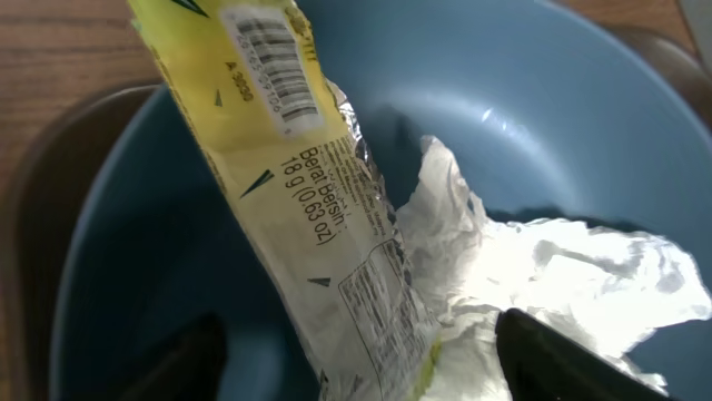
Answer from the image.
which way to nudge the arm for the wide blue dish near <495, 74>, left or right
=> My answer: right.
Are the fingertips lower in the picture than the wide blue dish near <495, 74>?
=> Yes.
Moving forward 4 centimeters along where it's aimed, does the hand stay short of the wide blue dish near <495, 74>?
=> Yes
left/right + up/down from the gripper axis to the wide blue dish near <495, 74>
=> You'd move 5.0 centimeters to the right and 5.6 centimeters up.
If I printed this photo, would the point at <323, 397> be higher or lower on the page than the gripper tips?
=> In the photo, the point at <323, 397> appears lower than the gripper tips.
